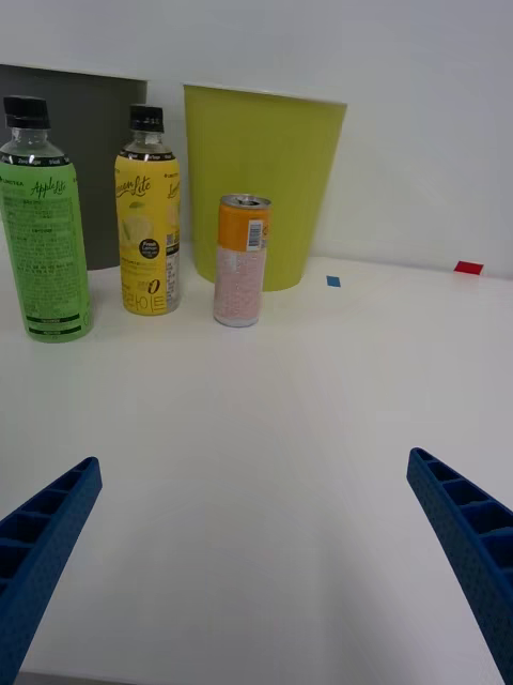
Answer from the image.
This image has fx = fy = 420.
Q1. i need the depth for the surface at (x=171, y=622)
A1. 20.9 cm

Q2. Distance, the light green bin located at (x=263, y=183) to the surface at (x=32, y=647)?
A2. 44.5 cm

